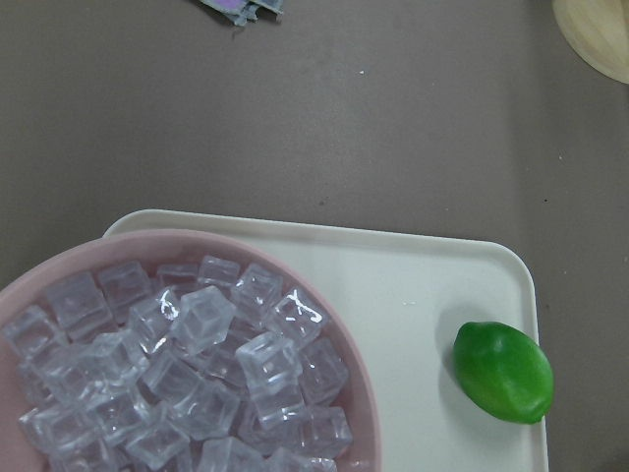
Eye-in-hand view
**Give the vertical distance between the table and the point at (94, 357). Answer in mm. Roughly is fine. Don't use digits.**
Seventy-three millimetres

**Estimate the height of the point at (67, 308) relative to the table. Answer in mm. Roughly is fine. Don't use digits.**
Eighty millimetres

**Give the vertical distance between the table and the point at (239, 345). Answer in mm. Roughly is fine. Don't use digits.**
Eighty-two millimetres

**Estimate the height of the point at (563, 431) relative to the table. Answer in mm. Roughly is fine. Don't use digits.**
Zero millimetres

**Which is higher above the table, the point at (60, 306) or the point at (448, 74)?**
The point at (60, 306)

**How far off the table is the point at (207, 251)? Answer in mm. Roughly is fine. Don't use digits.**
Eighty-six millimetres

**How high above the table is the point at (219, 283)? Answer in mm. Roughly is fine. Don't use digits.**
Eighty-eight millimetres

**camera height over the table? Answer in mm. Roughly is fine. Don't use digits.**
Three hundred nineteen millimetres

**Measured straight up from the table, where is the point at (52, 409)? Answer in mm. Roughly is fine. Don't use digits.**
Sixty-one millimetres

